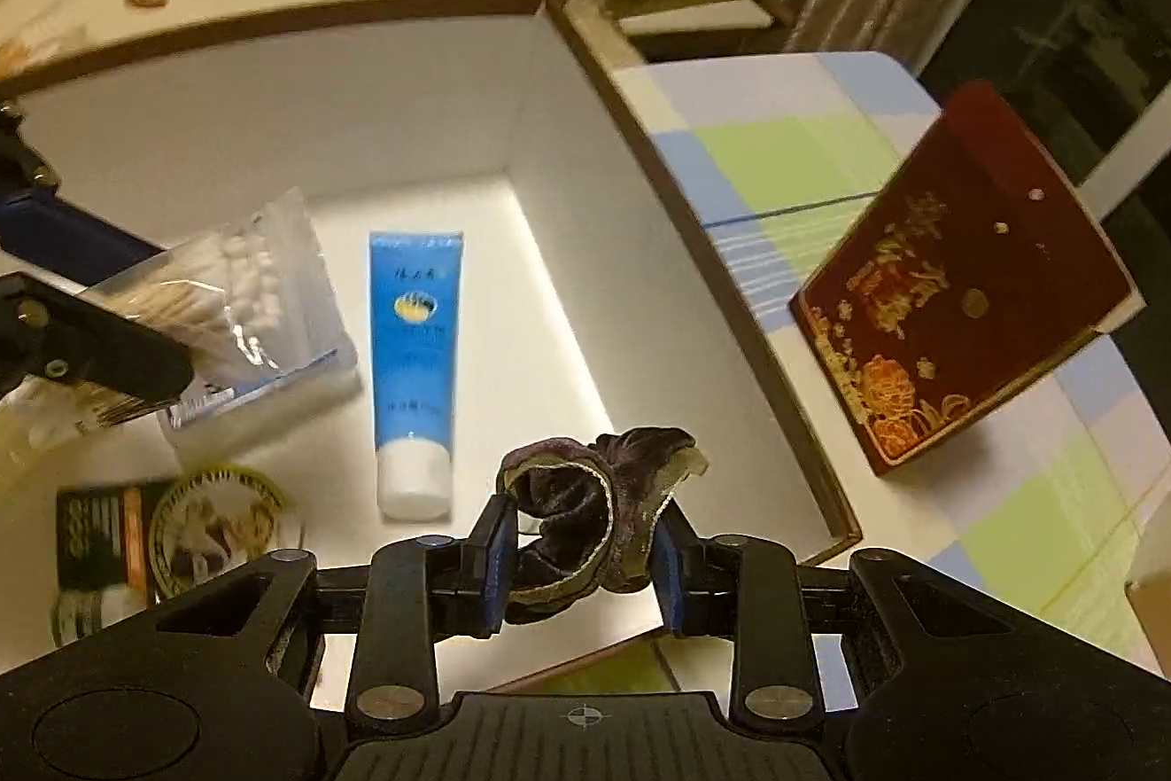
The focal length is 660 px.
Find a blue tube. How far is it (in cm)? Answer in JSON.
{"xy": [414, 352], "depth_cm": 24.4}
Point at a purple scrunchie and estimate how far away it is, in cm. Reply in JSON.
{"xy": [586, 511], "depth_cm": 11.6}
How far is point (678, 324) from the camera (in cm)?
21.5
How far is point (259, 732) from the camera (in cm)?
4.6
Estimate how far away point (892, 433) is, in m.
0.284
